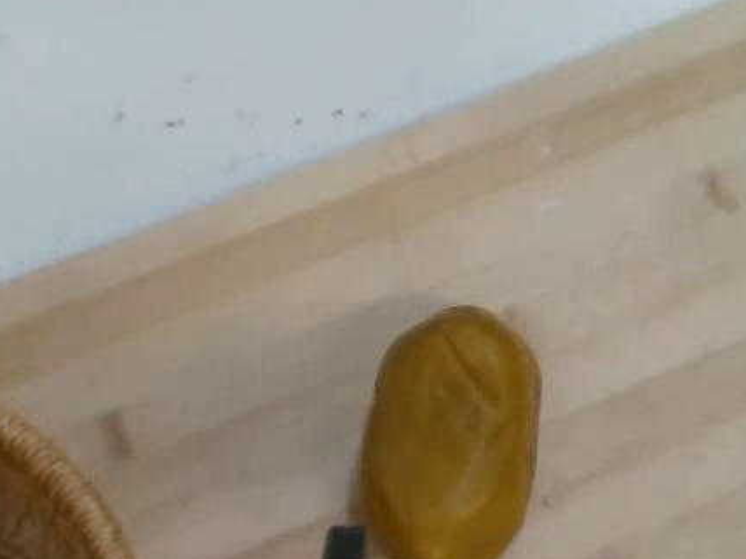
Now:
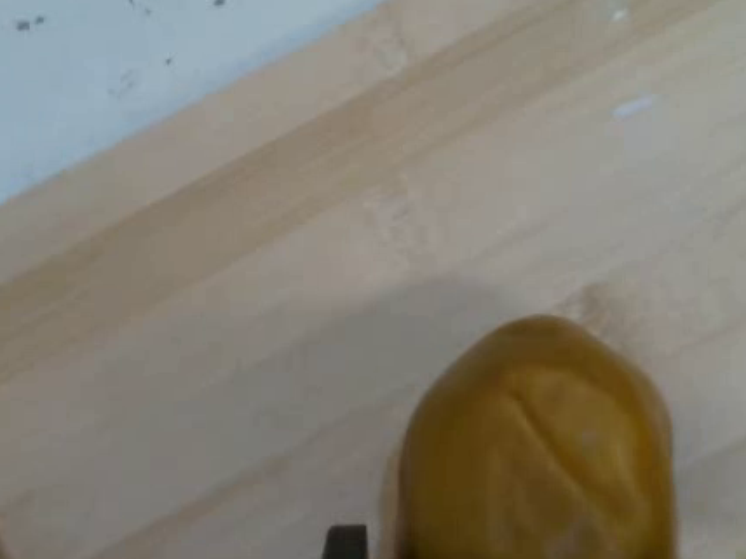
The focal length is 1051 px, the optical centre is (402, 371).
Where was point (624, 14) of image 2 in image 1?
[548, 150]
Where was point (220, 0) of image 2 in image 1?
[298, 121]
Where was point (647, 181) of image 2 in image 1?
[550, 249]
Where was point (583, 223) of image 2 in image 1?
[508, 270]
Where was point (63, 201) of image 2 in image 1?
[185, 229]
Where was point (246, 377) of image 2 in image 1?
[288, 342]
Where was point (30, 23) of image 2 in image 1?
[175, 123]
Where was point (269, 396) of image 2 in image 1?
[301, 355]
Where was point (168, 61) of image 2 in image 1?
[259, 154]
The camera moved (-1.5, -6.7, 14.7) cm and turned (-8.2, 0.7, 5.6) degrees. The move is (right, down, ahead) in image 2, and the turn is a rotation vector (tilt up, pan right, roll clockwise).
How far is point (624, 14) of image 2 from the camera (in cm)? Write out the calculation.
In image 1: (548, 150)
Lens distortion: small
With the camera's turn undone = (548, 150) rotated by (8.2, -0.7, -5.6) degrees = (510, -26)
Disparity in x = 510 − 624 = -114 px
Pixels from centre = 510 − 402 = 108 px
Depth = (focal length × move right − pixels from centre × move ahead) / disparity = (1051 × (-1.5) − 108 × 14.7) / (-114) = (-1576.5 − 1587.6) / (-114) = -3164.1 / (-114) = 27.8 cm
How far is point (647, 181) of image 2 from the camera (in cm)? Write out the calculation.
In image 1: (550, 249)
Lens distortion: small
With the camera's turn undone = (550, 249) rotated by (8.2, -0.7, -5.6) degrees = (521, 80)
Disparity in x = 521 − 647 = -126 px
Pixels from centre = 521 − 402 = 119 px
Depth = (focal length × move right − pixels from centre × move ahead) / disparity = (1051 × (-1.5) − 119 × 14.7) / (-126) = (-1576.5 − 1749.3) / (-126) = -3325.8 / (-126) = 26.4 cm
